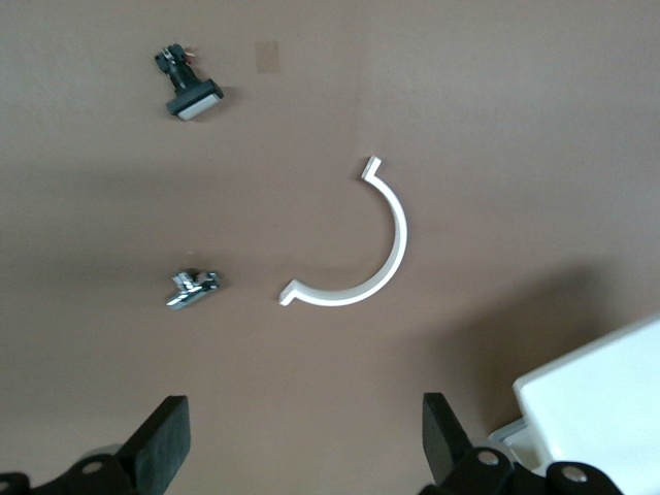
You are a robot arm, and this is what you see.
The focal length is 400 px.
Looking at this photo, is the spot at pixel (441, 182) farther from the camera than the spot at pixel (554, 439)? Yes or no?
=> Yes
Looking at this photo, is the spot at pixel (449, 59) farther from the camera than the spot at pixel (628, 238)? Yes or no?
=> No
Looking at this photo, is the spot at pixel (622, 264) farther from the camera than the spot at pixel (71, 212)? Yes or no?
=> Yes
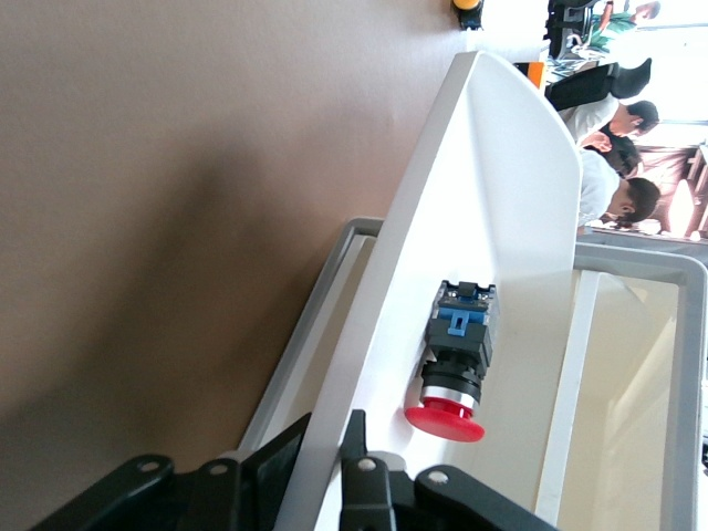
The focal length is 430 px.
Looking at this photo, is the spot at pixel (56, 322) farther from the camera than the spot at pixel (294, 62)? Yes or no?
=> No
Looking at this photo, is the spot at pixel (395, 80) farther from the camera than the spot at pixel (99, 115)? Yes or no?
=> Yes
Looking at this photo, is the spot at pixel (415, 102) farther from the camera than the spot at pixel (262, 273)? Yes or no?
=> Yes
